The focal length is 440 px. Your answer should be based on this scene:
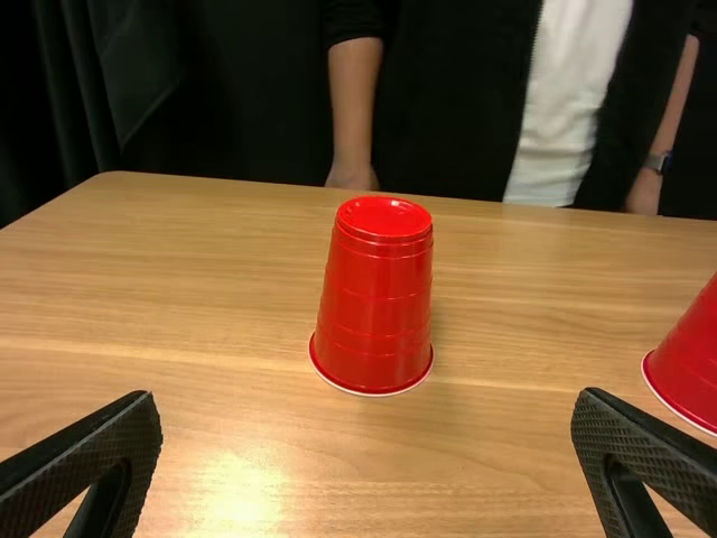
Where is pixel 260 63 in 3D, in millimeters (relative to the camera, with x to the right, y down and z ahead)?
(-152, -305, 652)

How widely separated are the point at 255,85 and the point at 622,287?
0.57 m

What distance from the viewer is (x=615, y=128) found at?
0.60 m

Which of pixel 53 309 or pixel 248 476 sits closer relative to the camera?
pixel 248 476

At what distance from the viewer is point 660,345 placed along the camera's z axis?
0.33 meters

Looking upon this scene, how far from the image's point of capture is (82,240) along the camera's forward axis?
0.45 metres

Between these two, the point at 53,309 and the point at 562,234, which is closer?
the point at 53,309

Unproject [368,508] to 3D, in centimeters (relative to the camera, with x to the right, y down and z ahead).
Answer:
(0.3, 12.8, 23.1)

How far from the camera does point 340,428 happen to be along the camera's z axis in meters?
0.27

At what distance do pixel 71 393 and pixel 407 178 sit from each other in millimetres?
525

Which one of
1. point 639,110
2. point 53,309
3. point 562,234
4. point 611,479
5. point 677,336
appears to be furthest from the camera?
point 639,110

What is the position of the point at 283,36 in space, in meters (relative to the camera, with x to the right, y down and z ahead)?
(-0.114, -0.336, 0.634)

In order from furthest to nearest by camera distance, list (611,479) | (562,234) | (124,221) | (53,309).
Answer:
1. (562,234)
2. (124,221)
3. (53,309)
4. (611,479)

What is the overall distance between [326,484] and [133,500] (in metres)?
0.19

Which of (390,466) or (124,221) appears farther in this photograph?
(124,221)

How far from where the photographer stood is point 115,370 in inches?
11.88

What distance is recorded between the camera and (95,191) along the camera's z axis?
555 mm

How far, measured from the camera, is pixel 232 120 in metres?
0.69

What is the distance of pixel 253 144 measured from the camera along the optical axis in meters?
0.71

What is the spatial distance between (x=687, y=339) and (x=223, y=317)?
0.34 m

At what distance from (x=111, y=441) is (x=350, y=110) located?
614 millimetres

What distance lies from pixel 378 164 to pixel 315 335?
424mm

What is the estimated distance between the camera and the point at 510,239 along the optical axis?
51.9 centimetres
